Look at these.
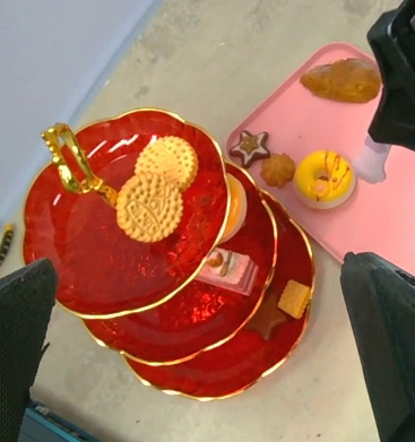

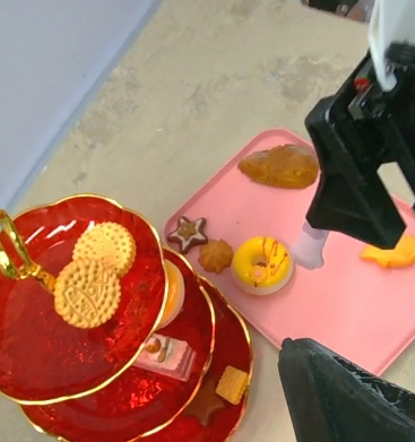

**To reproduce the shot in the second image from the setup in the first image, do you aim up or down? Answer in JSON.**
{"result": "up"}

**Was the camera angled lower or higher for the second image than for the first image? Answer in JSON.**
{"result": "higher"}

